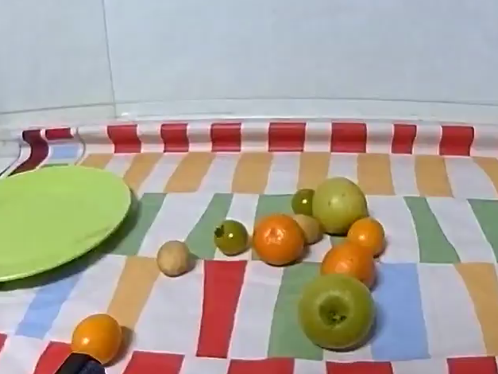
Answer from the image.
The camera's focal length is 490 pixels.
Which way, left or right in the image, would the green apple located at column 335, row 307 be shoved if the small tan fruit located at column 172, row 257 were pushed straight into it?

Right.

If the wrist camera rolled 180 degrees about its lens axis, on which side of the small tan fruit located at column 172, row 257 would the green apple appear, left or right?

Left.

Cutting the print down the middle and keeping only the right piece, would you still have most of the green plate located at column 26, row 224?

No.

